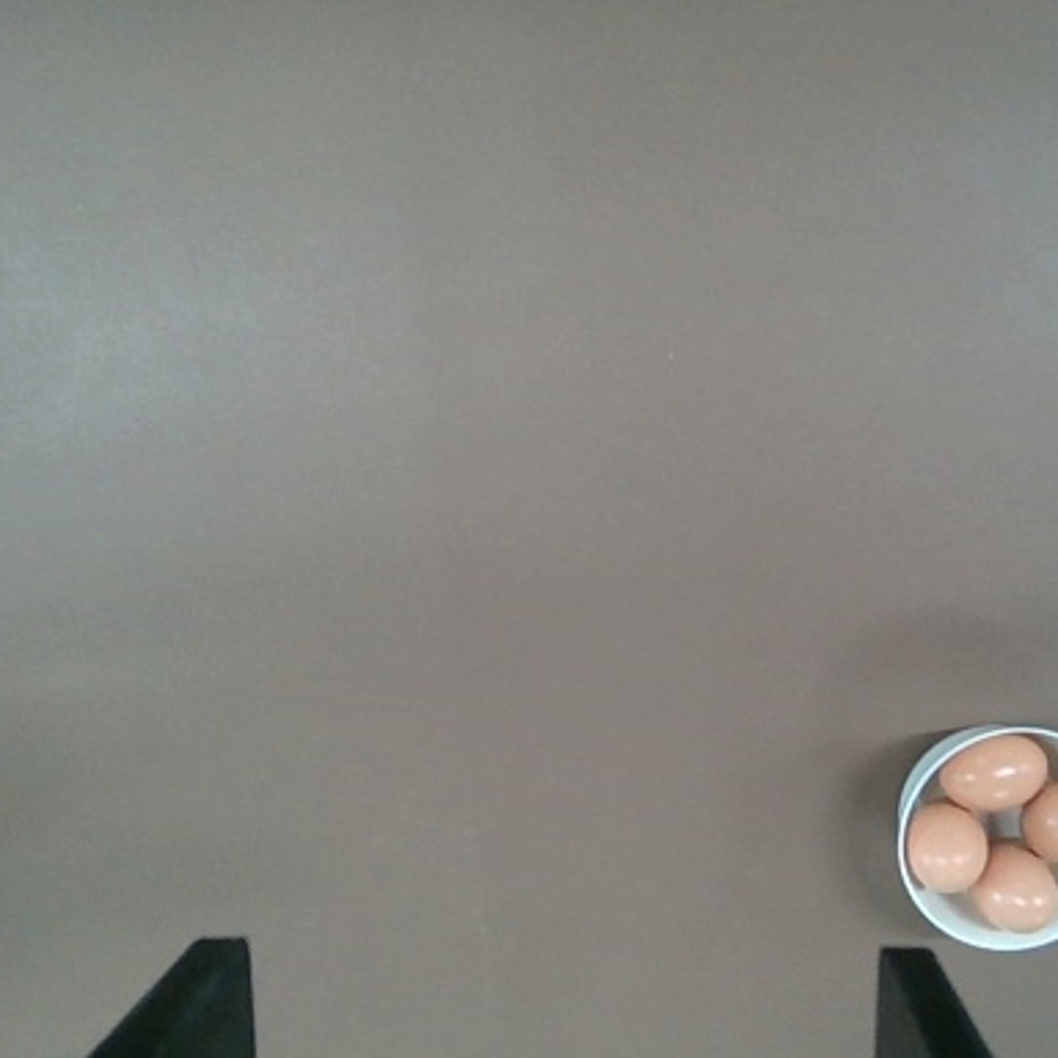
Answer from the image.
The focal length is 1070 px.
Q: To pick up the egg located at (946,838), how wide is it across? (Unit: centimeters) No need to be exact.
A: 4
